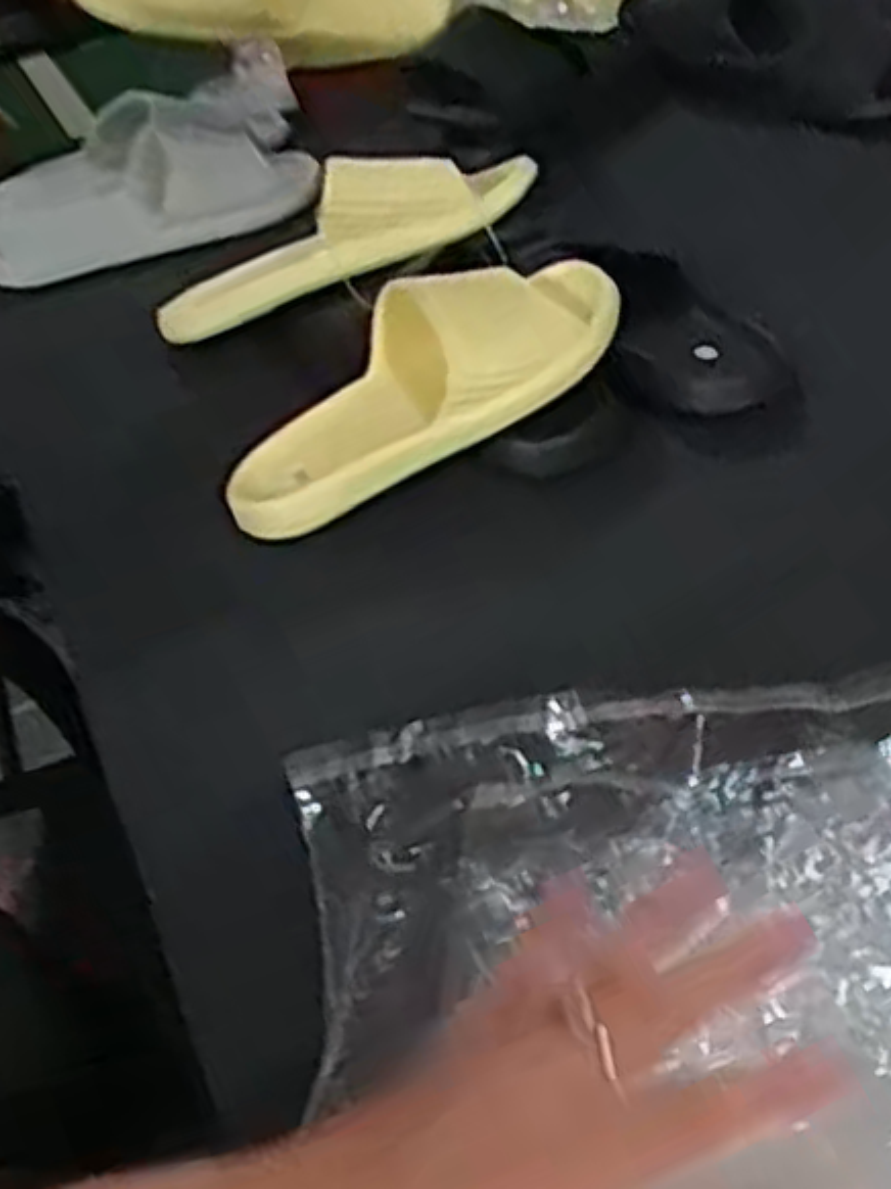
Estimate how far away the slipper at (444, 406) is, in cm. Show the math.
Edges: (226, 493), (617, 284)
Physical span across the view ~ 25.0 cm
Span in the image = sqrt((617 - 226)**2 + (493 - 284)**2) = 443 px
Focal length ~ 1340 px
Depth = focal length * physical span / span in the image = 1340 * 25.0 / 443 = 75.6 cm
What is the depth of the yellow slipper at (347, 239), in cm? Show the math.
Edges: (157, 312), (537, 166)
Physical span across the view ~ 27.0 cm
Span in the image = sqrt((537 - 157)**2 + (312 - 166)**2) = 407 px
Depth = focal length * physical span / span in the image = 1340 * 27.0 / 407 = 88.9 cm
